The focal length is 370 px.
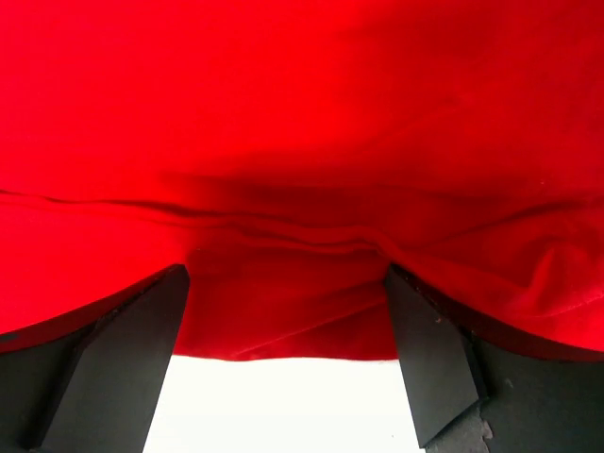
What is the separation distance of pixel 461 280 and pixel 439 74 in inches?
2.92

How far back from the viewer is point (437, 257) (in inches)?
5.50

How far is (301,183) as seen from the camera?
13.7cm

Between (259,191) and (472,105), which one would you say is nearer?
(472,105)

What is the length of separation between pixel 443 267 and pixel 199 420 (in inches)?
6.74

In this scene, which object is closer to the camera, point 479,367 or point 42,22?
point 479,367

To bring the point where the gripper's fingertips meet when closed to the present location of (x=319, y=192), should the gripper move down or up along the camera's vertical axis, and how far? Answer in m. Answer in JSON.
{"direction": "up", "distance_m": 0.032}

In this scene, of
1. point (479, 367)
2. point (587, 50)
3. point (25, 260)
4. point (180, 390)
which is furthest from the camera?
point (180, 390)

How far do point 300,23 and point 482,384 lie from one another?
10.5 centimetres

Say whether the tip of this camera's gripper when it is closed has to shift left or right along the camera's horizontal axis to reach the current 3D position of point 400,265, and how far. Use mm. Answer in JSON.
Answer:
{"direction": "right", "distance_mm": 44}

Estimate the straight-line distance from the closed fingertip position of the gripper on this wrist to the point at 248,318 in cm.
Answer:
2.9

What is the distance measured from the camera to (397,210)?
13.8cm

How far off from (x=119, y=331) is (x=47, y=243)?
0.306 feet

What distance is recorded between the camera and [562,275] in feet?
0.434

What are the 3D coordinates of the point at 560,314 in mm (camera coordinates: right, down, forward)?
(100, 32, 141)

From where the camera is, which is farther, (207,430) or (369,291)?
(207,430)

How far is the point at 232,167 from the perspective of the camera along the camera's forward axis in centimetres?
13.5

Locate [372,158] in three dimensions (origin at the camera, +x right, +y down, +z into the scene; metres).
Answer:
(0.024, -0.025, 0.127)

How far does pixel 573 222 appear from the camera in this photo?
12.9 cm

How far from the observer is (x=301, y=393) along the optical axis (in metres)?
0.195

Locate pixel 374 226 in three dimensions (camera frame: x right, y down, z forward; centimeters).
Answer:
(2.7, -0.2, 14.0)

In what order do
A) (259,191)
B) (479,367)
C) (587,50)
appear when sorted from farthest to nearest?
1. (259,191)
2. (587,50)
3. (479,367)

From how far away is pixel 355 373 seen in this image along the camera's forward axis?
182mm

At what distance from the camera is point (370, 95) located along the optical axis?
0.385 ft

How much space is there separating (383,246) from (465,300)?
0.124ft

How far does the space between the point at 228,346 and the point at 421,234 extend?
96mm

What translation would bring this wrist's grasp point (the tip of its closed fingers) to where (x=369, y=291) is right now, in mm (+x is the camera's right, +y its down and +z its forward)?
(34, 8, 3)
